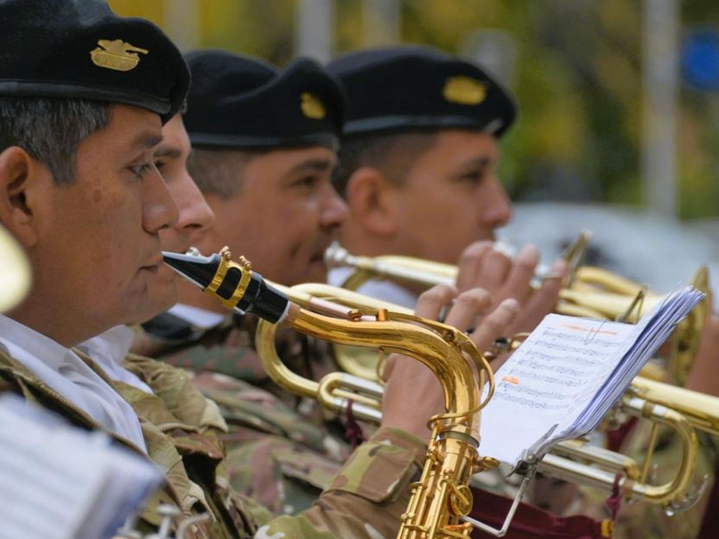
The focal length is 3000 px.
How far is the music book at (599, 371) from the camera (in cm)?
493.4
